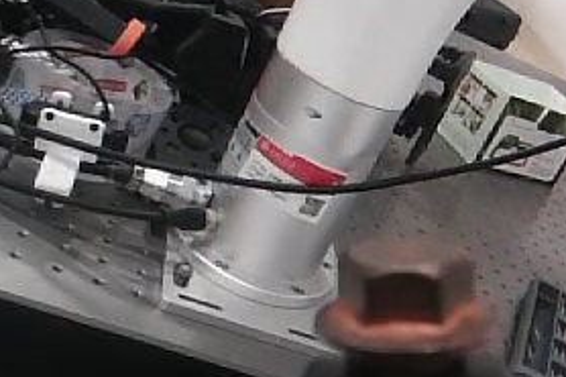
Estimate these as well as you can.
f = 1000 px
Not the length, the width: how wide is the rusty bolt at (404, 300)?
1.6 centimetres
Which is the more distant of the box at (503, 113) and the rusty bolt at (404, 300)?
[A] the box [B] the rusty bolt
A
